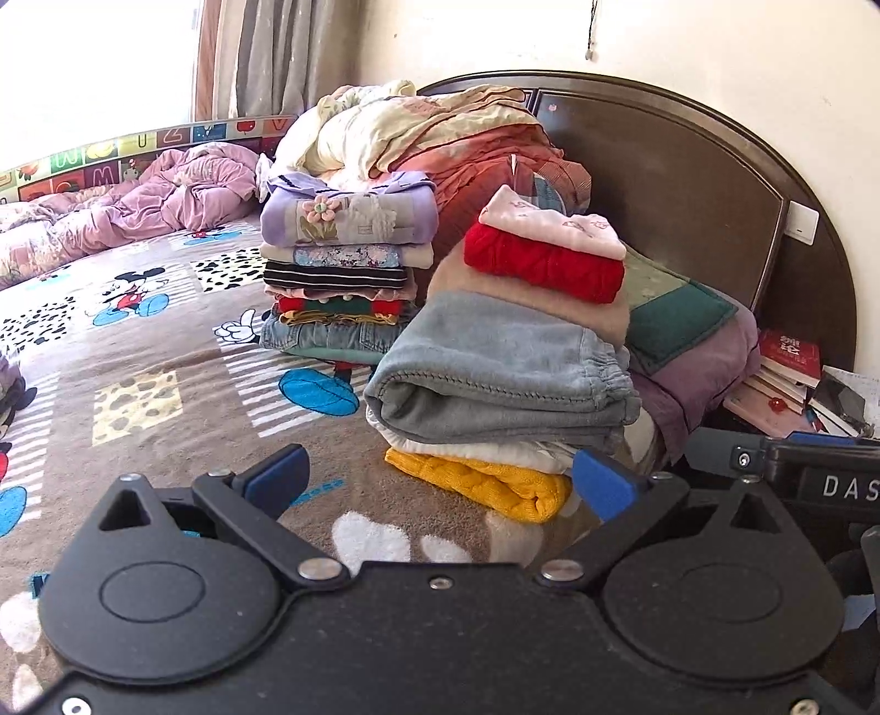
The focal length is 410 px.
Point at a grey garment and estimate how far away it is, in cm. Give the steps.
Pixel: (478, 368)
Endpoints: (379, 364), (627, 374)
Apparent size = sqrt((627 - 379)^2 + (374 - 364)^2) = 248 px
Physical size ≈ 21.7 cm
Depth = focal length * physical size / apparent size = 410 * 21.7 / 248 = 35.9 cm
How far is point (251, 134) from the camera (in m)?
1.491
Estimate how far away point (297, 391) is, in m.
0.502
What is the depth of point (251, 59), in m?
1.286
